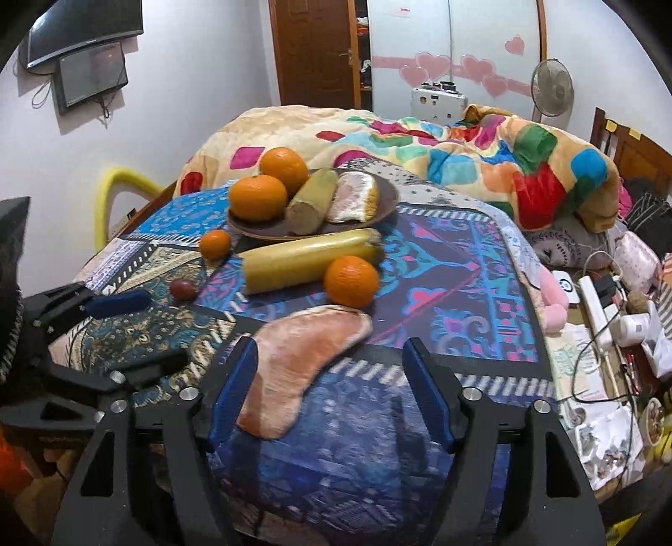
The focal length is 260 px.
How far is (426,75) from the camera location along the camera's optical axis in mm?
1382

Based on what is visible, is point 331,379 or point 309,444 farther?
point 331,379

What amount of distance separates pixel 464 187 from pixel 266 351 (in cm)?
50.7

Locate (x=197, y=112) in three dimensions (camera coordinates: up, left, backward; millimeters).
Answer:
(1148, 907, -1360)

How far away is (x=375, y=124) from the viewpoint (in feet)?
2.694

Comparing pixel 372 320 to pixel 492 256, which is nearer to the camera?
pixel 372 320

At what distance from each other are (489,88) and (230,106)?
6.726 feet

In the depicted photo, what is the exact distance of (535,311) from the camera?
0.167 metres

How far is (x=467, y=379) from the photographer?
13.4 cm

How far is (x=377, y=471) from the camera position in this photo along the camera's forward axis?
10.2cm

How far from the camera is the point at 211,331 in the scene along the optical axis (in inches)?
6.88

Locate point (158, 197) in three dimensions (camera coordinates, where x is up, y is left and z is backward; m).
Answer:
(0.248, 0.516, -0.642)

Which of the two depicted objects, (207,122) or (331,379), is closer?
(331,379)

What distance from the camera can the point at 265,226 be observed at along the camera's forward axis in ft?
0.863

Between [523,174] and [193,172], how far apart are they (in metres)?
0.899

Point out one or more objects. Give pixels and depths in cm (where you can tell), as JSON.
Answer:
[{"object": "colourful blanket", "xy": [482, 155]}, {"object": "brown plate", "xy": [382, 210], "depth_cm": 25.1}, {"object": "dark red fruit", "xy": [183, 290], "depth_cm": 19.5}, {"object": "table", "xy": [482, 294], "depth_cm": 18.1}, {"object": "yellow chair", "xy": [106, 188]}, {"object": "pink pomelo wedge", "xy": [301, 362], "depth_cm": 13.8}]

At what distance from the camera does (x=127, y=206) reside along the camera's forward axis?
3.378 ft

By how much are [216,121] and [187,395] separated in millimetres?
2116
